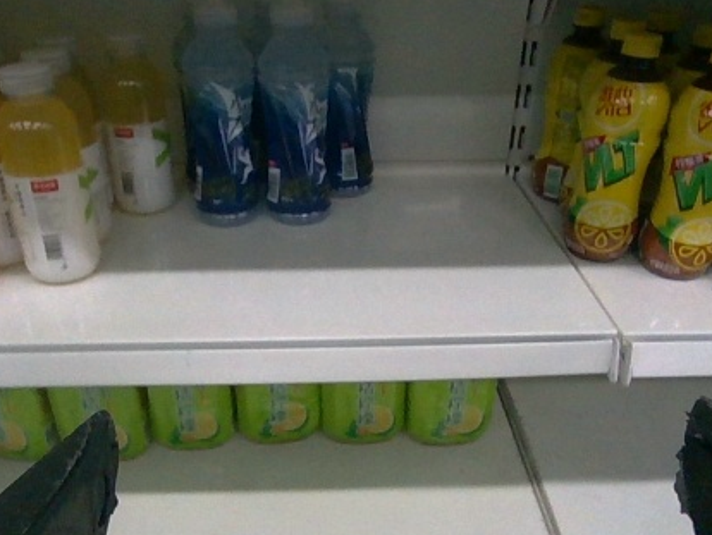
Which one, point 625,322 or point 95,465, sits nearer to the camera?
point 95,465

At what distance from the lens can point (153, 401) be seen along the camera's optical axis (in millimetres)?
753

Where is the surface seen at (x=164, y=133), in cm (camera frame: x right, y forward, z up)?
(-20.3, 72.0, 14.2)

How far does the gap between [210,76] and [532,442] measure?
551 mm

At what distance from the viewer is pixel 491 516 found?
0.73 m

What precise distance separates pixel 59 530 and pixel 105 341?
1.613ft

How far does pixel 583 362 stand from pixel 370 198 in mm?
320

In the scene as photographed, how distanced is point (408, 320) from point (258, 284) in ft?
0.47

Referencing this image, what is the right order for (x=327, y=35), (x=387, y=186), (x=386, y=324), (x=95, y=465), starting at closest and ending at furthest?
(x=95, y=465), (x=386, y=324), (x=327, y=35), (x=387, y=186)

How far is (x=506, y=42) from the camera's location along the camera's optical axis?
0.79 m

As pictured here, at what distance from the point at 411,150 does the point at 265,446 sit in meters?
0.40

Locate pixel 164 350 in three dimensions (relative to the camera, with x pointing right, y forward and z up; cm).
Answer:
(-15.2, 54.0, -6.5)

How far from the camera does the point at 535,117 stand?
0.83m

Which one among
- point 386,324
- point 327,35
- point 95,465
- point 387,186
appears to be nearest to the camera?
point 95,465

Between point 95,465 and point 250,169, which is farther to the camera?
point 250,169

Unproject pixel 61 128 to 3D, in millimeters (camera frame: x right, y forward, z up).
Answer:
(-244, 560, 116)

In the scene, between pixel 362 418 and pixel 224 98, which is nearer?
pixel 224 98

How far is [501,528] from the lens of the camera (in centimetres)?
72.2

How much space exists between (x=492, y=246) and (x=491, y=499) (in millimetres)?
280

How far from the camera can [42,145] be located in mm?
554

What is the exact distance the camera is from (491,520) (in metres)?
0.73

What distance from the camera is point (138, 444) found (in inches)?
30.62

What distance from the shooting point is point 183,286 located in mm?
618
